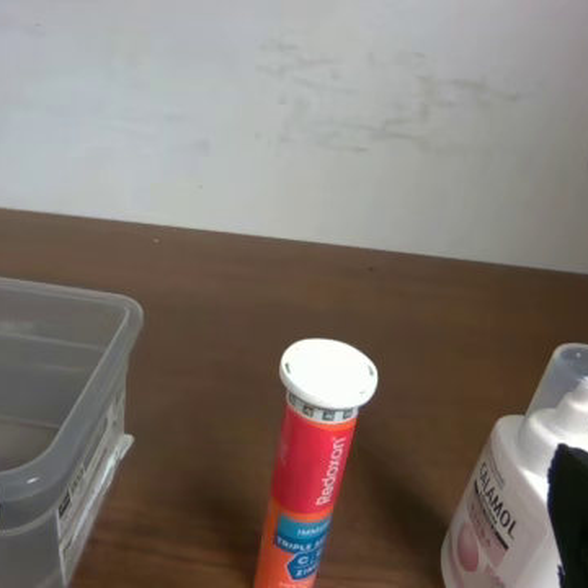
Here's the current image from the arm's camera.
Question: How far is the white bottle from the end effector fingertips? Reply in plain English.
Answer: I estimate 0.177 m.

